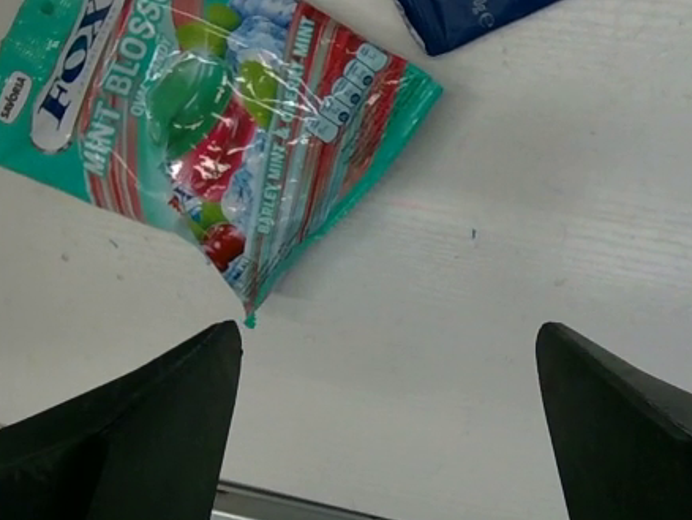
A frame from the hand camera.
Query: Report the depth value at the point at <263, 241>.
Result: 27 cm
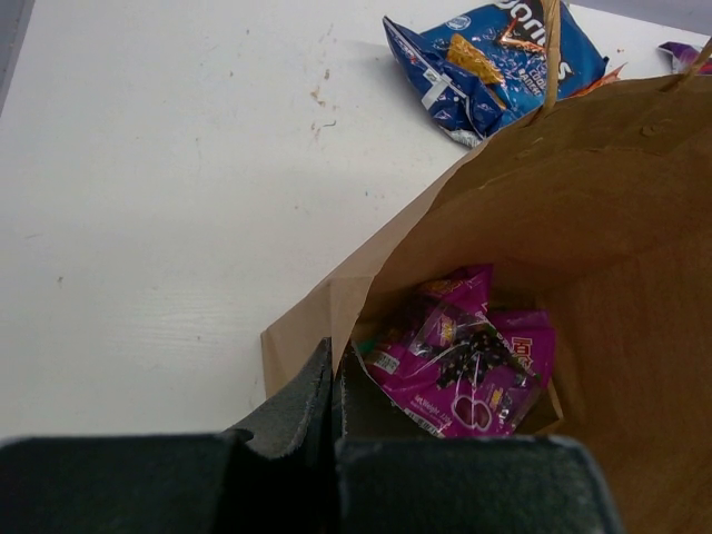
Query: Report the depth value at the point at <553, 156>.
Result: 20 cm
